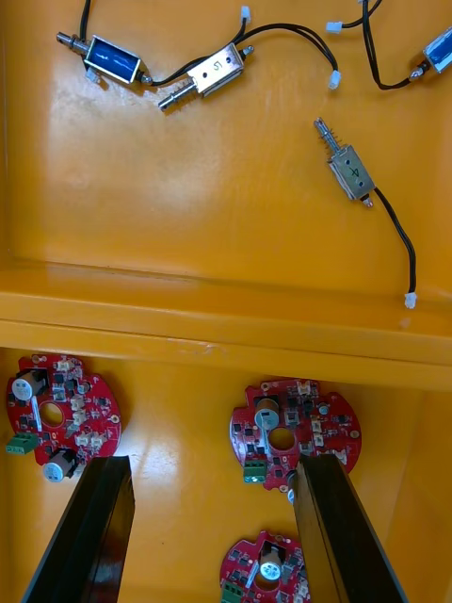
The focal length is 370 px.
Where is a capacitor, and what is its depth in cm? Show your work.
Pixel: (60, 465)
Endpoints: (44, 465), (75, 465)
Size in pixels = 75 − 44 = 31 px
True size ≈ 2.1 cm
Depth = focal length × true size / size in pixels = 370 × 2.1 / 31 = 25.1 cm
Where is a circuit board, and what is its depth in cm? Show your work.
Pixel: (310, 421)
Endpoints: (233, 450), (353, 411)
Size in pixels = √((353 − 233)² + (450 − 411)²) = 126 px
True size ≈ 9.0 cm
Depth = focal length × true size / size in pixels = 370 × 9.0 / 126 = 26.4 cm
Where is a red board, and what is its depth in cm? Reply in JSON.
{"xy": [103, 413], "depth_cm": 25.6}
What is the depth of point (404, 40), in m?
0.212
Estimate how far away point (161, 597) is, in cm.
31.1
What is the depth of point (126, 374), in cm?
26.4
